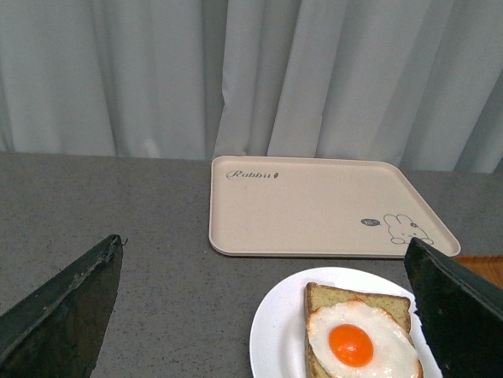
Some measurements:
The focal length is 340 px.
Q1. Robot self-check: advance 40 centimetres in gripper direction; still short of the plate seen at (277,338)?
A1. no

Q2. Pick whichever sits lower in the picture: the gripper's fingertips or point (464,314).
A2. point (464,314)

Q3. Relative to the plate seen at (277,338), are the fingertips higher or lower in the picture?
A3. higher

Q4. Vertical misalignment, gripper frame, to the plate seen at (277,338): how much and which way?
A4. down by 24.7 centimetres

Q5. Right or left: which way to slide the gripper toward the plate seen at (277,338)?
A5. right

